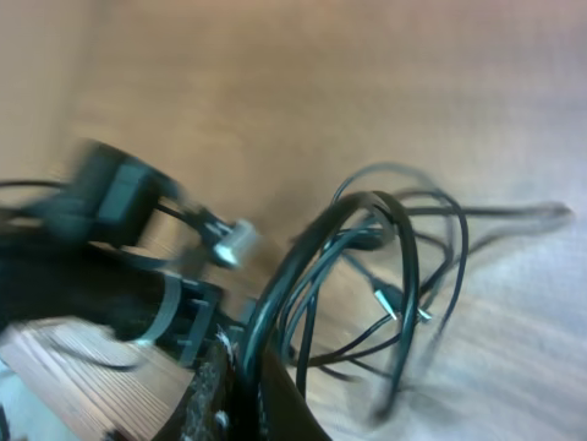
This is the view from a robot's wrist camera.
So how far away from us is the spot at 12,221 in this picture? 22.7 cm
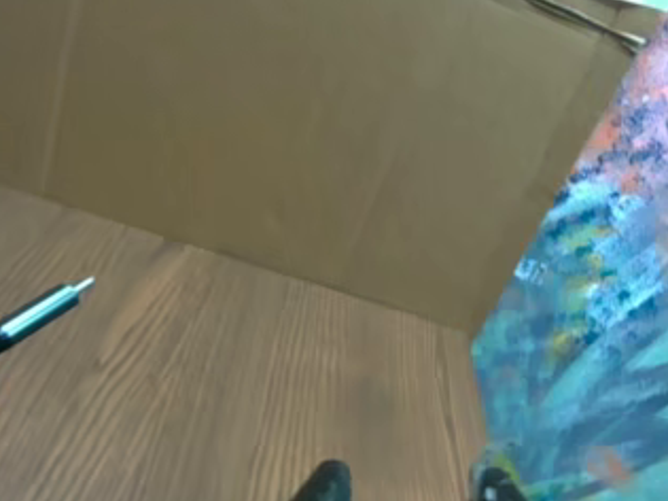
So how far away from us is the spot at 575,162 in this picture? 83.7 cm
